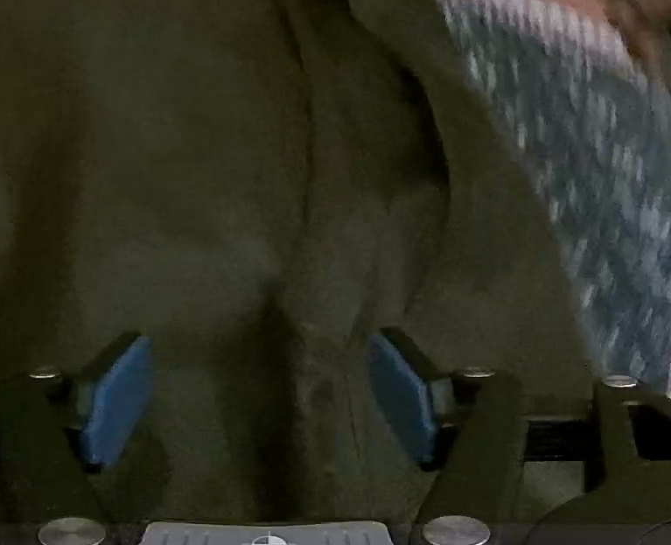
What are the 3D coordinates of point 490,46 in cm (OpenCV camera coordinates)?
(9.5, -13.1, 36.6)

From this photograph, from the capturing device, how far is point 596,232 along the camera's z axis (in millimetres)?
337

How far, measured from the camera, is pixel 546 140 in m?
0.350

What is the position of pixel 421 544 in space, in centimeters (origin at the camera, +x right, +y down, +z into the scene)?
(1.0, 2.9, 6.4)

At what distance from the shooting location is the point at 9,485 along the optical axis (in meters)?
0.068

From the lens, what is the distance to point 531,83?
1.218 feet

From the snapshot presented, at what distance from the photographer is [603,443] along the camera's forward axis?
3.20 inches

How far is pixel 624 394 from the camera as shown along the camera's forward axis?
95 mm

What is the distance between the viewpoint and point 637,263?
347 millimetres

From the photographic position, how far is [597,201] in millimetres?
350

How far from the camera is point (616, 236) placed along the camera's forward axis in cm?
34.6

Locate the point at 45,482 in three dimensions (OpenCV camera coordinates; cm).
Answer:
(-3.4, 2.6, 7.0)
